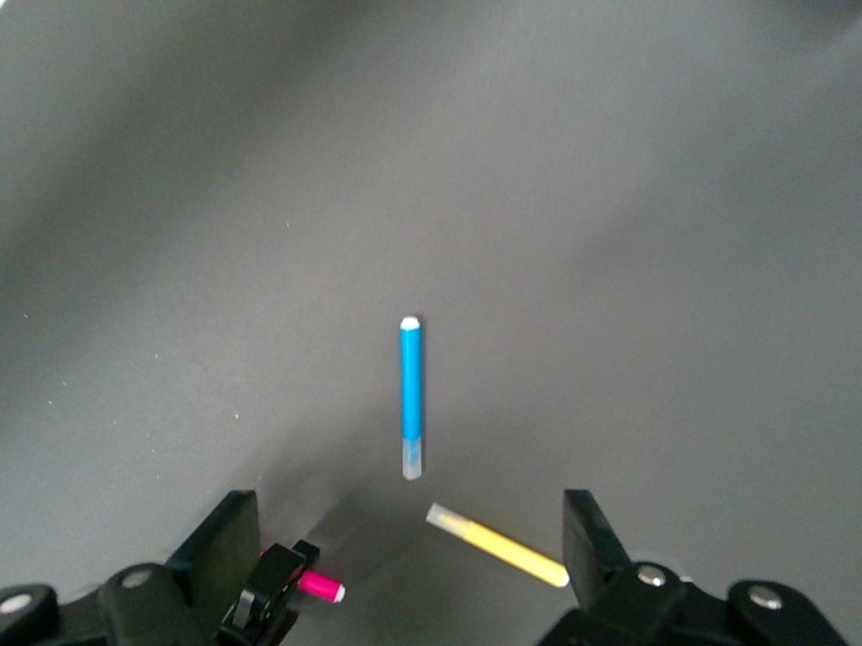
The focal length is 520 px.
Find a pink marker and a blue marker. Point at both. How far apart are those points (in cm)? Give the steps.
Pink marker: pixel (315, 584), depth ≈ 44.4 cm
Blue marker: pixel (411, 330), depth ≈ 40.3 cm
Difference across the image ≈ 23.4 cm
Depth difference = 44.4 − 40.3 = 4.1 cm
Total distance = √(difference across the image² + depth difference²) = √(23.4² + 4.1²) = 23.8 cm
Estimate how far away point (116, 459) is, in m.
0.448
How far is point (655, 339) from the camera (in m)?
0.406
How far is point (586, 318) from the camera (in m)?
0.405
